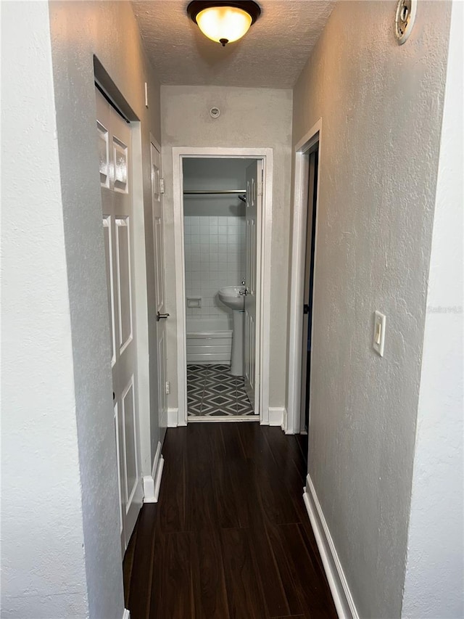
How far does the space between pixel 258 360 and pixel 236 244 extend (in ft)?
6.68

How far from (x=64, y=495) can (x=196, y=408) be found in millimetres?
2460

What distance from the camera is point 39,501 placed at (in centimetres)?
101

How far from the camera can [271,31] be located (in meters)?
1.97

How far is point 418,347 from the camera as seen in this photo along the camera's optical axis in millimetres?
1013

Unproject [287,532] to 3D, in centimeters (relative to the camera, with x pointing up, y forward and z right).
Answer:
(-112, 210, 28)

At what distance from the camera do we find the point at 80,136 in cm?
103

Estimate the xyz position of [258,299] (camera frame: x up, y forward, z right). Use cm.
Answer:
(8, 313, 20)

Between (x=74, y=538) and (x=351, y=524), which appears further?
(x=351, y=524)

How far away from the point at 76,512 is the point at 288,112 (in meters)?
2.68

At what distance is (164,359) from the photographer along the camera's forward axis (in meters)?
2.95

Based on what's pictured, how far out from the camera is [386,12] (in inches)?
47.7

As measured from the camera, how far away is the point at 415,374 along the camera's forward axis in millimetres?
1033

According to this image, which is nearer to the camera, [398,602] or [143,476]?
[398,602]

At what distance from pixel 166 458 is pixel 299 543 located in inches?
41.8

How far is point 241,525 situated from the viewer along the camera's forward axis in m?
2.14

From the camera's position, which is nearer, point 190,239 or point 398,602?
point 398,602

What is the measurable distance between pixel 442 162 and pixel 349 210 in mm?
688

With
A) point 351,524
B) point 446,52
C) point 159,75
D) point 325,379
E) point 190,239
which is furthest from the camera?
point 190,239

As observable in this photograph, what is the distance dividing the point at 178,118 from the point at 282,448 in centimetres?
235

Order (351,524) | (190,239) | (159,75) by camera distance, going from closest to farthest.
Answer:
(351,524) → (159,75) → (190,239)

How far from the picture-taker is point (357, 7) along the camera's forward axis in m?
1.48

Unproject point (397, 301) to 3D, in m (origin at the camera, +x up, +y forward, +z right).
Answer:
(0.02, 1.14, 0.45)
